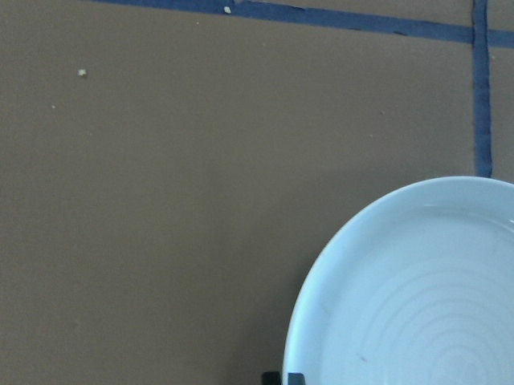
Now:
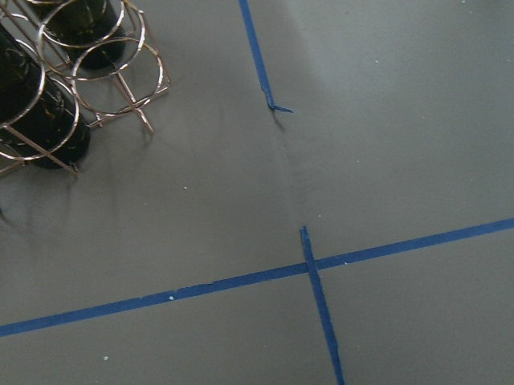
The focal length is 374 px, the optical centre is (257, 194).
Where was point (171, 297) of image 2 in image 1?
[227, 9]
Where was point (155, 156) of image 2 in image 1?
out of view
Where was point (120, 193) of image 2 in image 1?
out of view
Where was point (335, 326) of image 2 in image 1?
[497, 140]
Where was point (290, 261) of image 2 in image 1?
[447, 16]
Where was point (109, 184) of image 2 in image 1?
out of view
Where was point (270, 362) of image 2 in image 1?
[378, 164]
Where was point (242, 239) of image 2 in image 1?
out of view
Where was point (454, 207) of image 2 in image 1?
out of view
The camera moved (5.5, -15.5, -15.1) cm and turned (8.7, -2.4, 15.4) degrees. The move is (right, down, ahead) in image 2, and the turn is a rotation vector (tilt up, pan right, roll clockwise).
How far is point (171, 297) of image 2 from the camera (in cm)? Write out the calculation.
Same point in image 1: (227, 9)
Lens distortion: small
With the camera's turn undone = (227, 9) rotated by (-8.7, 2.4, -15.4) degrees = (206, 87)
Parallax in y = 87 - 297 = -210 px
Pixels from centre = 87 - 194 = -107 px
Depth = (focal length * move down - pixels from centre * move ahead) / parallax = (374 * (-15.5) - (-107) * (-15.1)) / (-210) = (-5797 - 1615.7) / (-210) = -7412.7 / (-210) = 35.3 cm
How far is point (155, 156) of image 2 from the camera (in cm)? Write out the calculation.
Same point in image 1: out of view, so can't triangulate
Depth: about 39.3 cm
